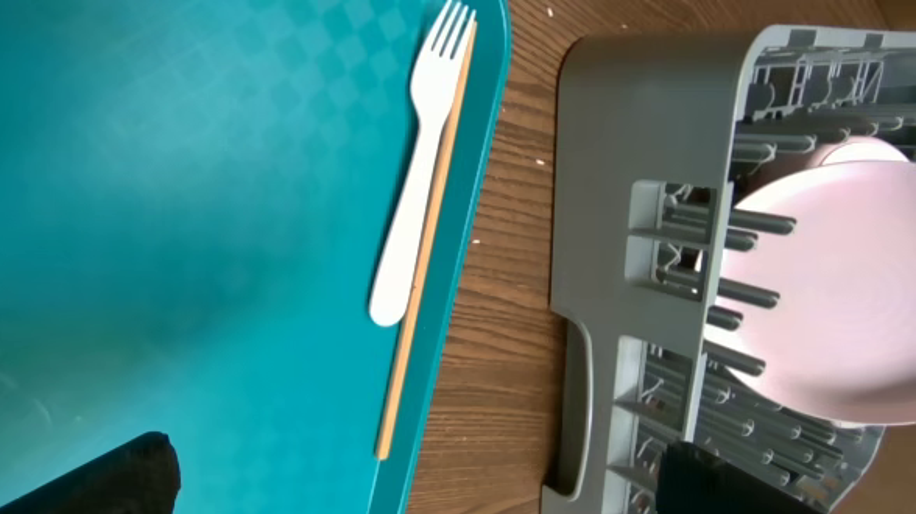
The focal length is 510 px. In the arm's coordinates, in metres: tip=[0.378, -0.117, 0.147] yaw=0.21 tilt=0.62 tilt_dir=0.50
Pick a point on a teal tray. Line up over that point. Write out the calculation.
Teal tray: at (165, 137)
Where the gripper would land: (214, 274)
Offset right in the image ≈ -0.013 m
Offset up in the image ≈ 0.056 m
Image right, in the arm's axes = (cos(yaw), sin(yaw)) = (cos(0.21), sin(0.21)) = (0.978, 0.208)
Image up, in the arm's axes = (-sin(yaw), cos(yaw)) = (-0.208, 0.978)
Move = offset right × image right + offset up × image up = -0.013 × (0.978, 0.208) + 0.056 × (-0.208, 0.978) = (-0.024, 0.052) m
Target = tip + move = (0.378, -0.117) + (-0.024, 0.052) = (0.354, -0.065) m
Distance to move = √((-0.024)² + 0.052²) = 0.057 m
Lined up before the move (within 0.02 m)? 0.057 ≥ 0.02, so no
